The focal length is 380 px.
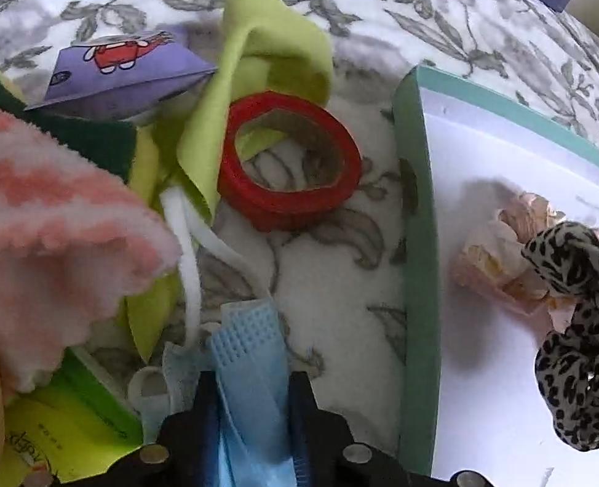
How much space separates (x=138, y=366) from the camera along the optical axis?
11.9cm

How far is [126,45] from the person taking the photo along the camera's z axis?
105 millimetres

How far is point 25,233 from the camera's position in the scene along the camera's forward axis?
2.88 inches

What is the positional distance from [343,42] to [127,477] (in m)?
0.22

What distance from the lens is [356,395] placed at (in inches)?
5.27

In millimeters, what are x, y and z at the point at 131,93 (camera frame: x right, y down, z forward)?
(-51, -49, 105)

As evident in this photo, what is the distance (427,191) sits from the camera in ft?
0.44

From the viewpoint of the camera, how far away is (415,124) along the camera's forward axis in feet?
0.49

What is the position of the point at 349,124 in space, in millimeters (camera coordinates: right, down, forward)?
(25, -57, 173)

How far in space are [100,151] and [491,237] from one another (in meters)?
0.15

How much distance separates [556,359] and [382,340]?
71 mm

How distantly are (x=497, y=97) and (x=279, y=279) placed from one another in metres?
0.15

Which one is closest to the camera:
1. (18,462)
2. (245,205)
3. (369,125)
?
(18,462)

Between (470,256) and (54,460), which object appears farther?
(470,256)

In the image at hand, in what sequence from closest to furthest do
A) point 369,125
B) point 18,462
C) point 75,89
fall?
point 18,462, point 75,89, point 369,125

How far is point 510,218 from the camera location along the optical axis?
0.15 m

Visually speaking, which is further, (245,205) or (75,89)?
(245,205)

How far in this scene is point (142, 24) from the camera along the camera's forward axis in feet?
0.56

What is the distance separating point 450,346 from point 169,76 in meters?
0.15

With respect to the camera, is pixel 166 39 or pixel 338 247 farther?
pixel 338 247

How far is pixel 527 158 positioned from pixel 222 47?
184mm

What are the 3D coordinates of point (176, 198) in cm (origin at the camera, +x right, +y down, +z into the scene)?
(-3.8, -1.4, 11.2)

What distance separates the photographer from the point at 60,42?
15.7cm
